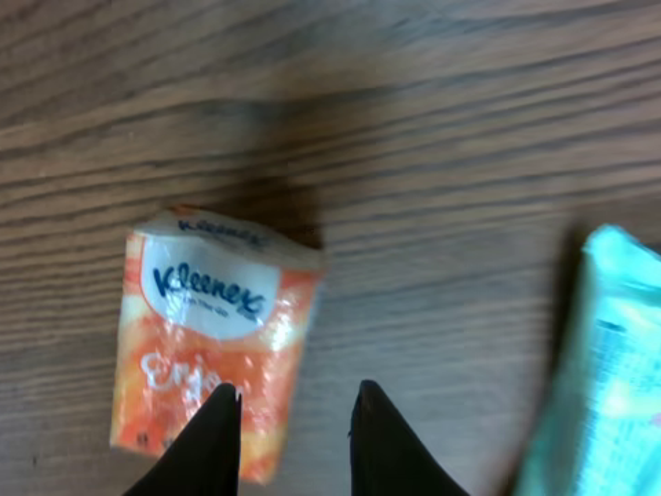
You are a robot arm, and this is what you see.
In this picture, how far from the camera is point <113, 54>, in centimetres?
12.2 cm
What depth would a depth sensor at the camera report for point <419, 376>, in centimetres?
15.4 cm
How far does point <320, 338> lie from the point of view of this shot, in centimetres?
15.0 cm
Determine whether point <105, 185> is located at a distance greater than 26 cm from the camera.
no
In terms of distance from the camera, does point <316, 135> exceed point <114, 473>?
no
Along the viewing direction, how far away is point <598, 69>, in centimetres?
12.2 cm
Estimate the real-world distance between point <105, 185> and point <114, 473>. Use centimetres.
11.9 cm
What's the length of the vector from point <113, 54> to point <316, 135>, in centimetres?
6.2 cm
